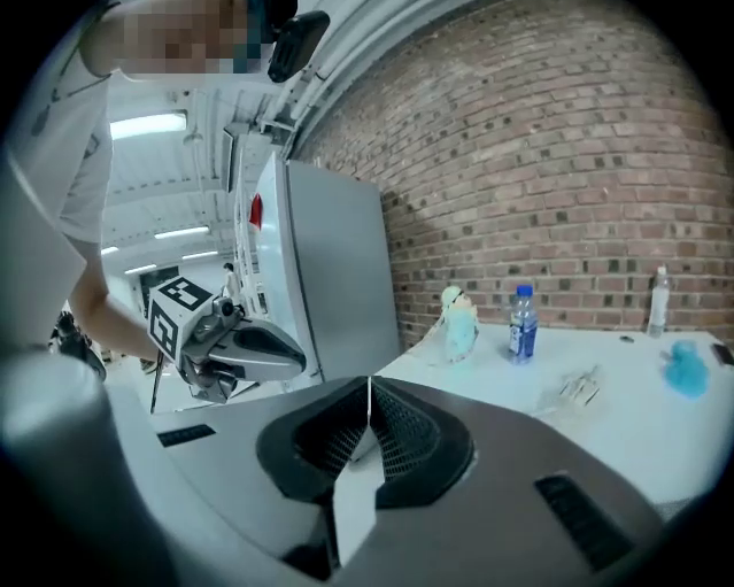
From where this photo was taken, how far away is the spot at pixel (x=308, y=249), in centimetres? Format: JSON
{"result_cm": 60.6}
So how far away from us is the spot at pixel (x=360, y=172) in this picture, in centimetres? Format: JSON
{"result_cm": 100.8}
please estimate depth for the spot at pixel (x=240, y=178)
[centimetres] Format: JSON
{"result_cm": 83.2}
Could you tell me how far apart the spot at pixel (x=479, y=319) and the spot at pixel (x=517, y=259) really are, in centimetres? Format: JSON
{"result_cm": 29.8}
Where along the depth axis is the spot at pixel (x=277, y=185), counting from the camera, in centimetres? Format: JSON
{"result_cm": 50.7}
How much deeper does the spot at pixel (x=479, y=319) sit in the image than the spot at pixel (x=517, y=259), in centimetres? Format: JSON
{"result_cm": 15.7}
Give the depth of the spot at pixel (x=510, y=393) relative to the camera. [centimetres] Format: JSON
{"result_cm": 27.9}
